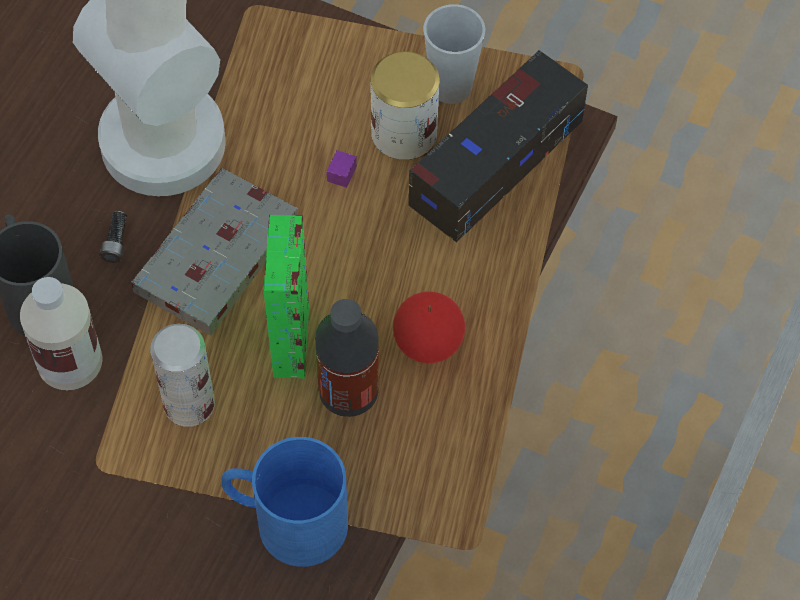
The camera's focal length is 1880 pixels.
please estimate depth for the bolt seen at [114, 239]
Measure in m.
2.03 m, roughly.
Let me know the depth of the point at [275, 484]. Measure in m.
1.88 m.
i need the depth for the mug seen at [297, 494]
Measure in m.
1.90 m from the camera.
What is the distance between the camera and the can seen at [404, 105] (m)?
It's roughly 2.01 m from the lens.
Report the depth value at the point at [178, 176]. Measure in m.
Depth: 2.05 m.
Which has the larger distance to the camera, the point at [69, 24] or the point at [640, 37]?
Looks like the point at [640, 37].
